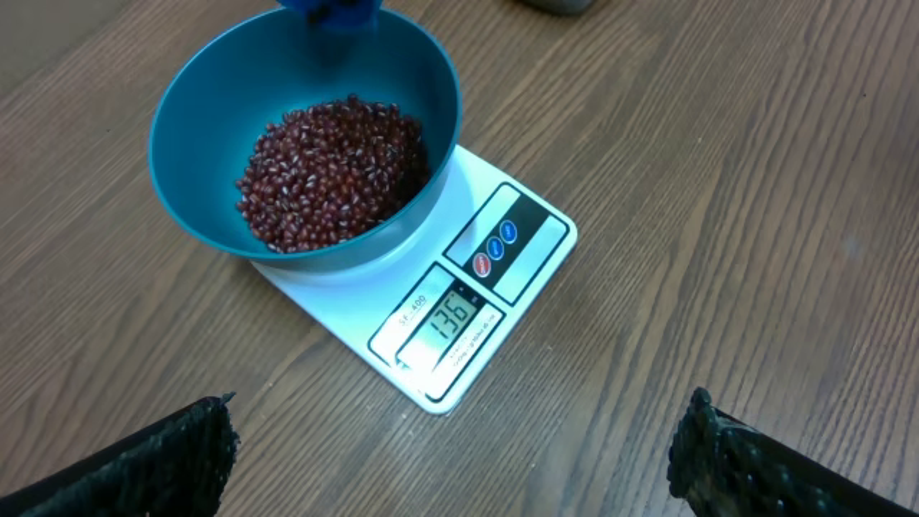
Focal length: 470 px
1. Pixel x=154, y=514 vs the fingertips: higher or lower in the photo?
lower
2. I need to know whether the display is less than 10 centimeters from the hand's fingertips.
no
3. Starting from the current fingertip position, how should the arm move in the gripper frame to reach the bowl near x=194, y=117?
left by 15.5 centimeters, up by 2.9 centimeters, forward by 20.7 centimeters
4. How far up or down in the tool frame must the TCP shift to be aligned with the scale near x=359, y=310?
down by 8.0 centimeters
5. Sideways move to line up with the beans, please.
left by 7.6 centimeters
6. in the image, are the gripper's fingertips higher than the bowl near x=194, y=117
no
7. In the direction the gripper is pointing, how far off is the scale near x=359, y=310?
17.0 centimeters
